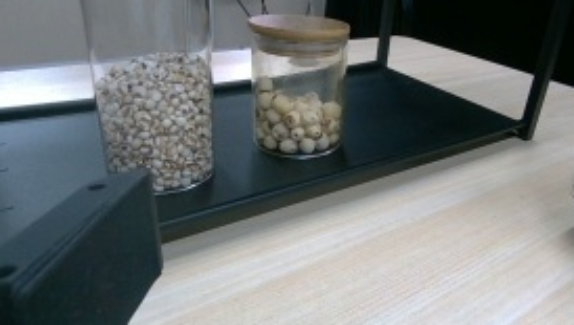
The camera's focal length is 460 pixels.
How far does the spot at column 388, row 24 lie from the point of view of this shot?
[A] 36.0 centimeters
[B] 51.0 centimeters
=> [B] 51.0 centimeters
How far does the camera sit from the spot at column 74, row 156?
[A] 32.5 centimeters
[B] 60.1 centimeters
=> [A] 32.5 centimeters
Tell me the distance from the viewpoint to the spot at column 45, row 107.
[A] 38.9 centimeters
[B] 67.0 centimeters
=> [A] 38.9 centimeters
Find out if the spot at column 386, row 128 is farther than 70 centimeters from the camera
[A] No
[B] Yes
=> [A] No
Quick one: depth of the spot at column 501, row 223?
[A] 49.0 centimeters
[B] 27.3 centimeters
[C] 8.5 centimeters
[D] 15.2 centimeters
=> [B] 27.3 centimeters
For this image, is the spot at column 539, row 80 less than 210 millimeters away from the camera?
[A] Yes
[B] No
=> [B] No
